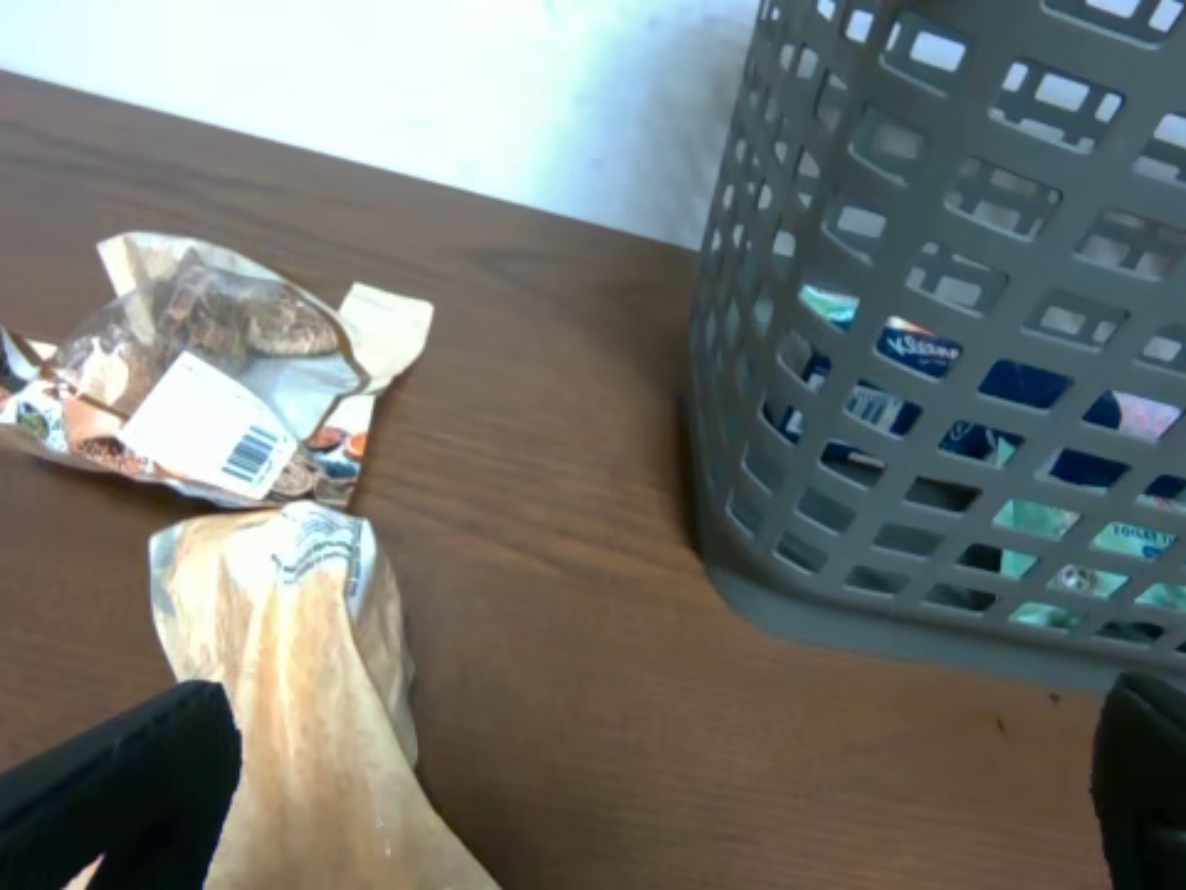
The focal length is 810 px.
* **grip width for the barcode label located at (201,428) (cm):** 4.8
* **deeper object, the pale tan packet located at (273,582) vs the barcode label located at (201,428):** barcode label
